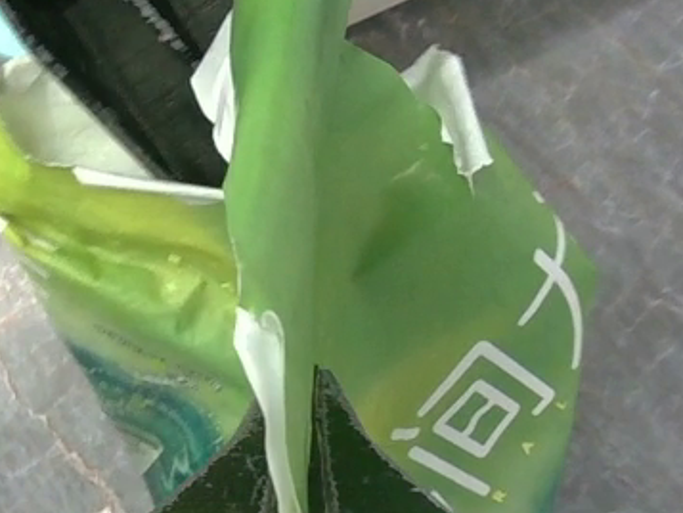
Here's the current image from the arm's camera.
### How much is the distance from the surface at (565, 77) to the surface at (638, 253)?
~105 mm

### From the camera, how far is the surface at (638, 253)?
~438 mm

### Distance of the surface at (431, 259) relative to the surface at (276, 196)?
~66 mm

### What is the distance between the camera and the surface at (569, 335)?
~191 mm

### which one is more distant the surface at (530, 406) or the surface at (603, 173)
the surface at (603, 173)

